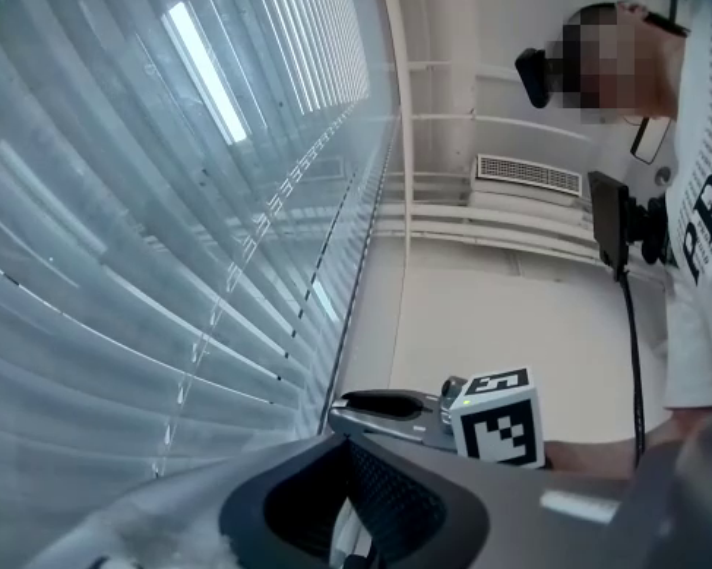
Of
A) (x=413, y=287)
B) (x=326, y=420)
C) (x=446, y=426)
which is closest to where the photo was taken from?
(x=446, y=426)

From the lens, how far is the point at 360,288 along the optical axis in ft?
1.048

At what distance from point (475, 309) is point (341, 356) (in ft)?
5.905

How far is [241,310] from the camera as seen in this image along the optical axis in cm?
13.1

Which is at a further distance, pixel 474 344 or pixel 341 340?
pixel 474 344

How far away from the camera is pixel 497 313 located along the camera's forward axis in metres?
1.689

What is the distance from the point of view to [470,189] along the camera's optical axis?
70.06 inches

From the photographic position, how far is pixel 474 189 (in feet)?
5.552

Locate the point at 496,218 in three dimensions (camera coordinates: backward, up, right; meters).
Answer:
(-1.671, 0.565, 1.151)

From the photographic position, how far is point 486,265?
2.035m

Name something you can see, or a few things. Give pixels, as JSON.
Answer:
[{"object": "blinds", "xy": [86, 236]}]

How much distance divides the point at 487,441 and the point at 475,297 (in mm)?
1928

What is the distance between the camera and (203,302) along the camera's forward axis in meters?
0.103

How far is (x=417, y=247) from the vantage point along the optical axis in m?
2.196

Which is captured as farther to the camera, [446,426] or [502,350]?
[502,350]

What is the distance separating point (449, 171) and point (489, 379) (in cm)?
241.5

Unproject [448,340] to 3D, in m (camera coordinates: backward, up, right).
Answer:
(-1.564, -0.403, 0.697)

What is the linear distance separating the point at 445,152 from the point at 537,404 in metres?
2.414
